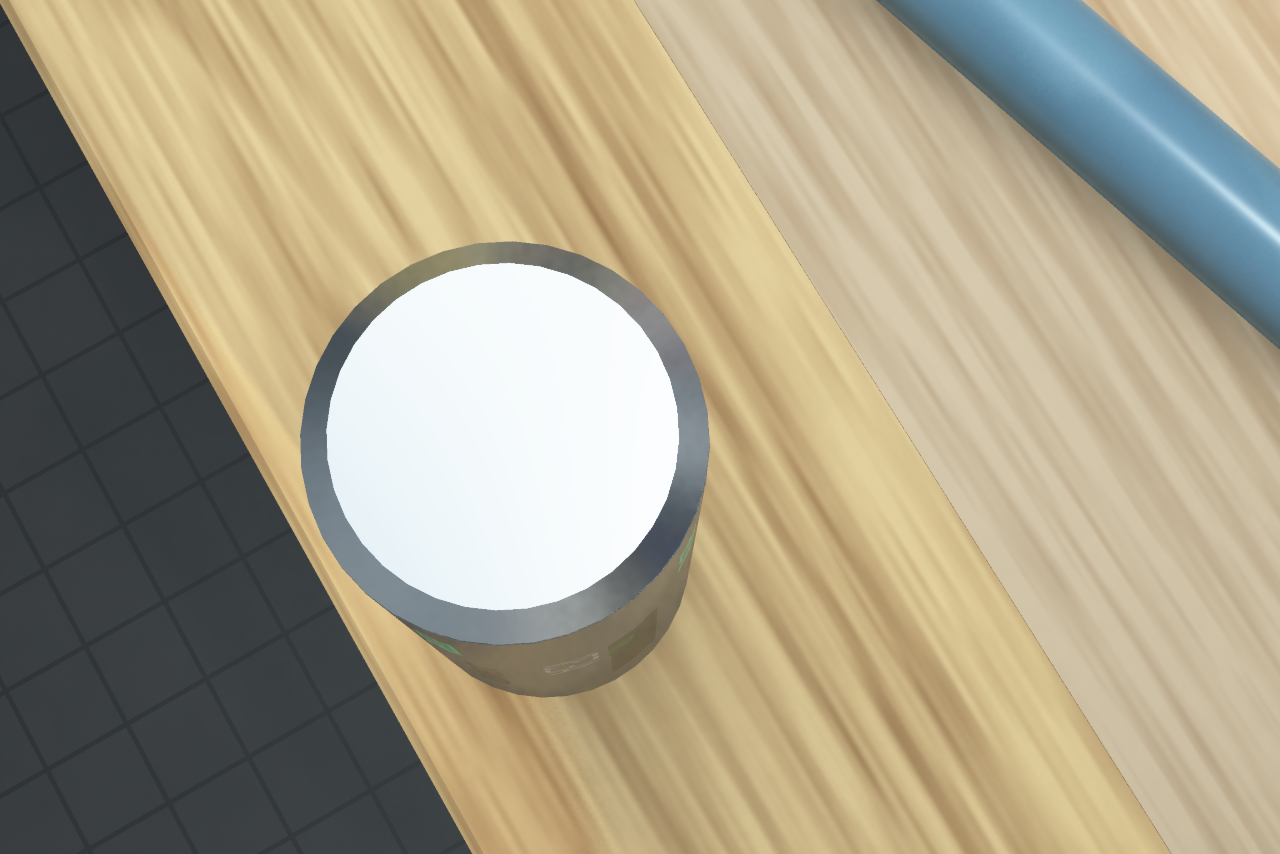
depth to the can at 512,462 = 271 millimetres
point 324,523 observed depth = 273 millimetres
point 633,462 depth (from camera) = 271 millimetres
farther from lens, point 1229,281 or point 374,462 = point 1229,281
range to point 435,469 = 271 millimetres
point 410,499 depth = 270 millimetres
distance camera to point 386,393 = 273 millimetres
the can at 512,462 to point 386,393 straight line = 19 millimetres
